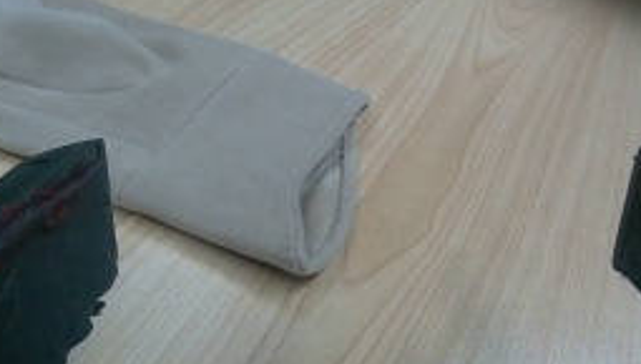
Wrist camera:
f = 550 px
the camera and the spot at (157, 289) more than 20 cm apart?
No.

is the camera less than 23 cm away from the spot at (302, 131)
Yes.

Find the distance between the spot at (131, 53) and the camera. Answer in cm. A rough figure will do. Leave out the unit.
19

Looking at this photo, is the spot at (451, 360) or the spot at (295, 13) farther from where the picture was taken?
spot at (295, 13)

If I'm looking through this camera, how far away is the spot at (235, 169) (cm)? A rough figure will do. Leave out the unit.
17

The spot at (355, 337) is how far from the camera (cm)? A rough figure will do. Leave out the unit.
14

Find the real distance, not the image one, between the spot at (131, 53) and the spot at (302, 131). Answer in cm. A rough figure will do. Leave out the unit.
7

